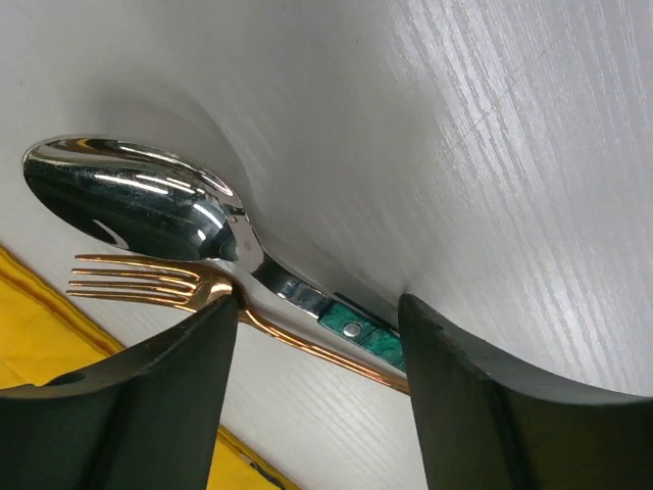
**The spot at (325,389) vs the spot at (199,121): how much deeper into the scene is the first?**
Approximately 0.058 meters

**What's the camera depth reading for the bare table @ (458,123)?**
Approximately 0.116 meters

**Does the spot at (400,229) or the spoon @ (133,204) sit farther from the camera?**
The spot at (400,229)

**Depth to the spot at (436,158), please.**
Approximately 0.122 meters

**Work out how far the spot at (401,25) is from the camera's viewpoint.**
Approximately 0.104 meters

**how far away is the spot at (97,112) from the camera in this shot**
Approximately 0.120 meters

